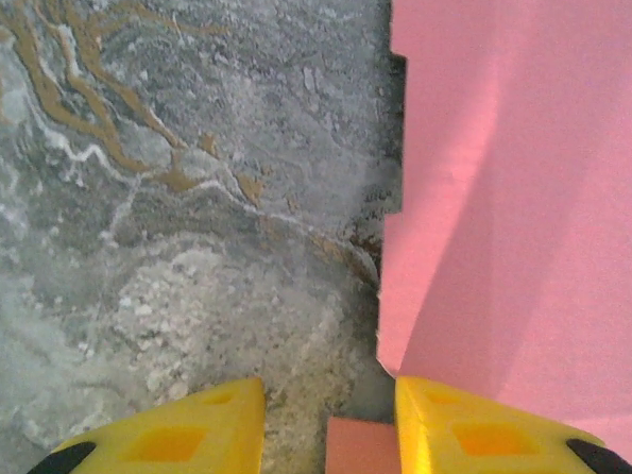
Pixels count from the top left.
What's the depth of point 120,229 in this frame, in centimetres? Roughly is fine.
8
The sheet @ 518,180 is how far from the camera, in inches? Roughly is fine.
4
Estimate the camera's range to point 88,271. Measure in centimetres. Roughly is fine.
8
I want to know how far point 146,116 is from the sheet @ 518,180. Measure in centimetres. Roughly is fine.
9
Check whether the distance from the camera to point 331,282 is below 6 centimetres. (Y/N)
N
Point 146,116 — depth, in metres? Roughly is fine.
0.09
